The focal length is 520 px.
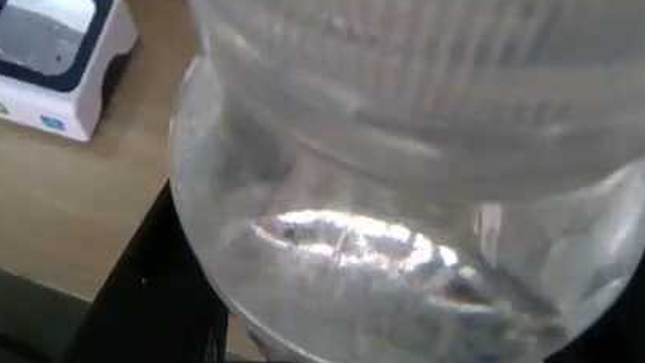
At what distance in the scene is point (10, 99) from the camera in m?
0.366

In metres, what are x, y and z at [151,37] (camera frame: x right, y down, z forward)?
(-0.151, -0.127, 0.445)

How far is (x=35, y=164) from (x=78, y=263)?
87 millimetres

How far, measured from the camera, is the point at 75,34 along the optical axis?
14.34 inches

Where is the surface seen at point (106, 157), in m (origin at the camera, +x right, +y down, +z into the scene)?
(-0.172, -0.019, 0.411)

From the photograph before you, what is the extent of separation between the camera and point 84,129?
1.257ft

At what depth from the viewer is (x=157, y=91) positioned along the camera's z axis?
43.3 centimetres

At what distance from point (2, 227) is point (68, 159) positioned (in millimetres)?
68

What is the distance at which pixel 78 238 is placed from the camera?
393mm

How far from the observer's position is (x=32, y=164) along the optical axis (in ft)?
1.313

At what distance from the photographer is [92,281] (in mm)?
388

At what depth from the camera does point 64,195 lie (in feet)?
1.307

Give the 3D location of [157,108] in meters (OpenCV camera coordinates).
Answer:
(-0.138, -0.062, 0.429)

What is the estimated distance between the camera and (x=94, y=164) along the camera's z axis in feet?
1.339

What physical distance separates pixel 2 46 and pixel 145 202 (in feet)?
0.495
